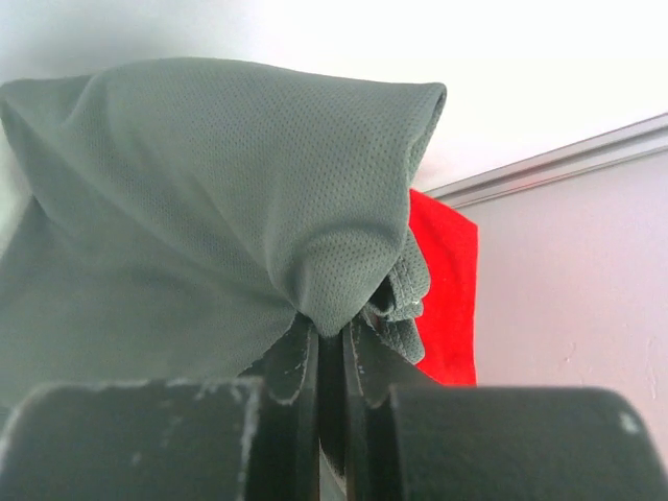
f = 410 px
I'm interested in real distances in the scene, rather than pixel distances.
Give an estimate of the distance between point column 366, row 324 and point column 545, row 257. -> 41.4cm.
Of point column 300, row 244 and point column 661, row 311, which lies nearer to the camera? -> Point column 300, row 244.
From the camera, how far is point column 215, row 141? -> 12.6cm.
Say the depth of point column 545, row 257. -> 45.7cm.
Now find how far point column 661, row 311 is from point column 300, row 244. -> 43.5cm.
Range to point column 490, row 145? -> 40.0cm.
